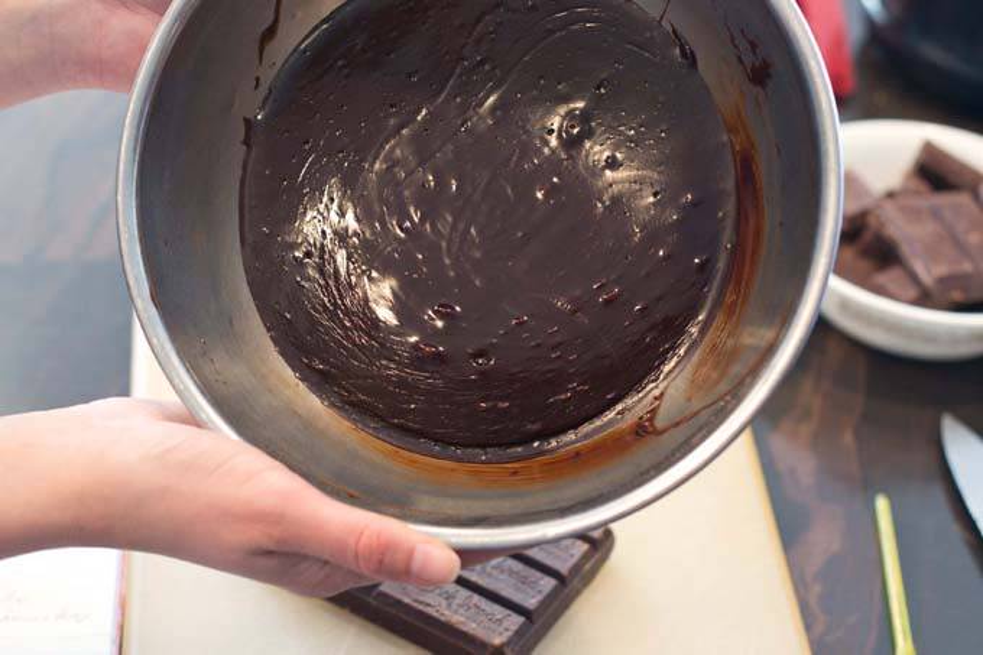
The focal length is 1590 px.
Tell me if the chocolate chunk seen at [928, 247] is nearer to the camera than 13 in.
no

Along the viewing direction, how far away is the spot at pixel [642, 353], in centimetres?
55.4 cm

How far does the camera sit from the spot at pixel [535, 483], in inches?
21.2 in

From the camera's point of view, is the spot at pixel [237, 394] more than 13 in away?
yes

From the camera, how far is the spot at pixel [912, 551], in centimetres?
66.8 cm

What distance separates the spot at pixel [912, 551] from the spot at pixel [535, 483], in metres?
0.211 m

